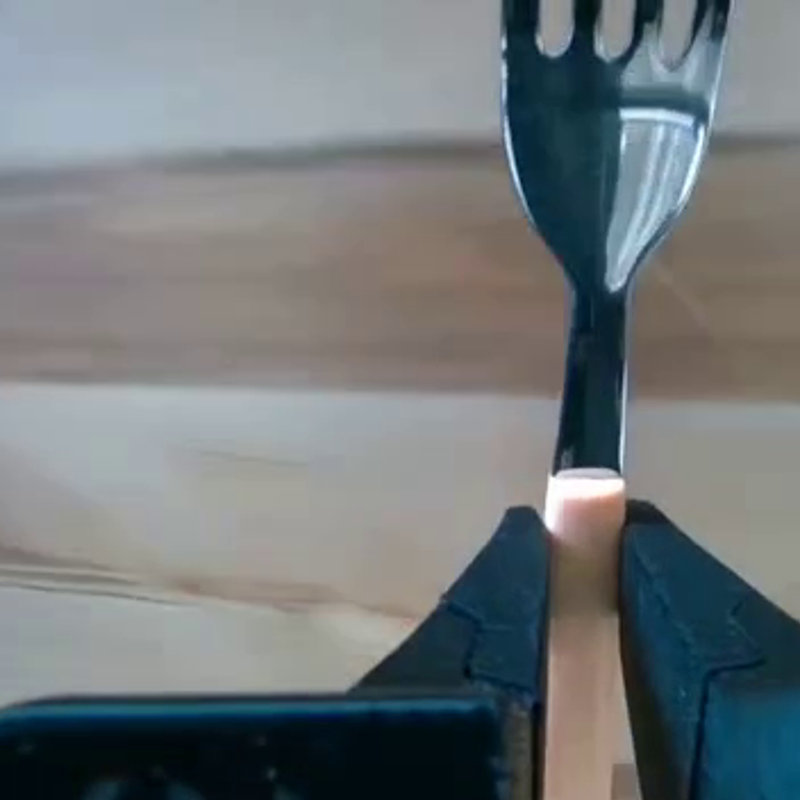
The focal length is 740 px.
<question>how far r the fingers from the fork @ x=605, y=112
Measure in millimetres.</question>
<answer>60 mm.</answer>
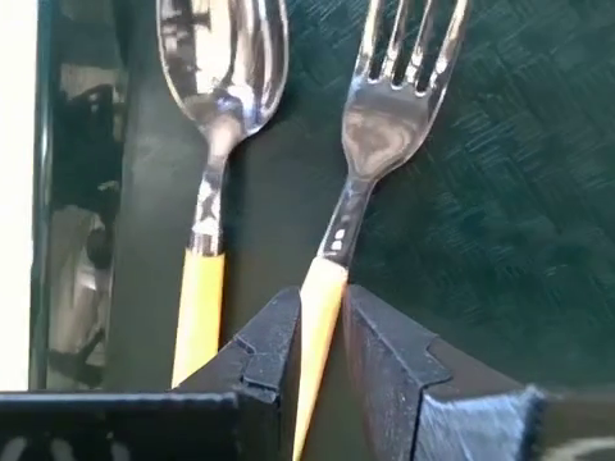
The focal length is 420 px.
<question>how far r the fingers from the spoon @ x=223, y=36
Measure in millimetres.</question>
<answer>79 mm.</answer>
